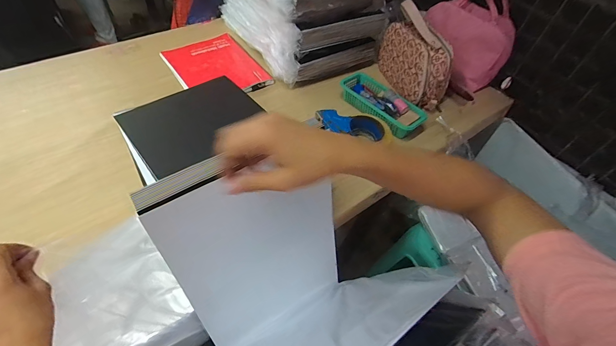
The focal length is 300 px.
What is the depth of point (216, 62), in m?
0.846
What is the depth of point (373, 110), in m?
0.726
